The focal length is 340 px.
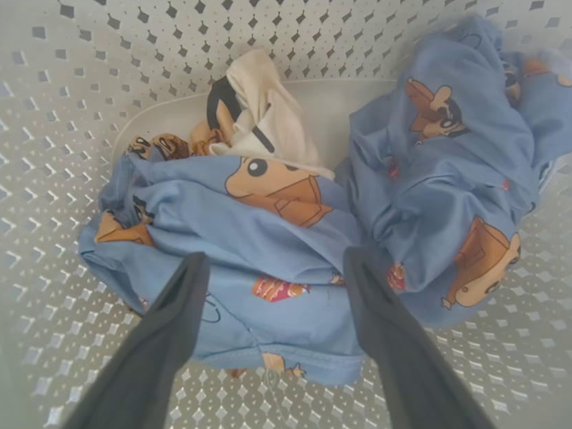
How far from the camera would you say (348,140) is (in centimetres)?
20.5

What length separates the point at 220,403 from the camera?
190mm

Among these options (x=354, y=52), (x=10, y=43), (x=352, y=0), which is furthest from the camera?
(x=354, y=52)

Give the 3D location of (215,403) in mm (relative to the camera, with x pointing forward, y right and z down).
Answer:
(191, -38, 103)

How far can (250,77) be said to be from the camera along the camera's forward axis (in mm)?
161

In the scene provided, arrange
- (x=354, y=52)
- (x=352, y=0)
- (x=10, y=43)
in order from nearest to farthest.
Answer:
(x=10, y=43) → (x=352, y=0) → (x=354, y=52)

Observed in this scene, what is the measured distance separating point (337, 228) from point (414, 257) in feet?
0.151

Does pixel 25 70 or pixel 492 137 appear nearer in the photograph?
pixel 25 70

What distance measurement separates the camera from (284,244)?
14.8cm

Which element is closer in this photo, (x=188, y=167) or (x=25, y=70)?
(x=25, y=70)

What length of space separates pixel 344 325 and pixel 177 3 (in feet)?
0.488

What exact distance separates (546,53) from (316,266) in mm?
145

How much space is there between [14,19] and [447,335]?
25.7 cm

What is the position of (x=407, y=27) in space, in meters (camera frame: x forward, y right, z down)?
(0.161, 0.059, -0.091)

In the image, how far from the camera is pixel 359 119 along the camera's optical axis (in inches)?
8.14

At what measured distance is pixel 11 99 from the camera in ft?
0.383

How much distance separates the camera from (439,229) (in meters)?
0.162

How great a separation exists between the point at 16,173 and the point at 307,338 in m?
0.137

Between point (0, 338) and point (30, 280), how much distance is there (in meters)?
0.025

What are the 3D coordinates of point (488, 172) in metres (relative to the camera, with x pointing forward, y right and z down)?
(0.149, 0.089, -0.018)

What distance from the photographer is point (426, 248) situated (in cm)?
16.9

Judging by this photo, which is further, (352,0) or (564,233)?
(564,233)

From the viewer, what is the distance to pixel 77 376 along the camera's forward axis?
6.05 inches
